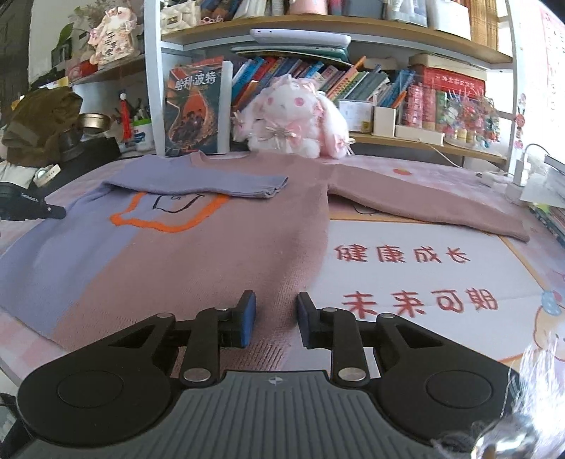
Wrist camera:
Q1. Which of the point at <158, 345> and the point at <417, 67> is at the greater distance from the camera?
A1. the point at <417, 67>

Q2. the depth at the point at <196, 53> (cm)?
A2. 68.3 centimeters

Q3. What's the camera depth reading for the point at <391, 125> (cm)?
A3. 54.1 centimeters

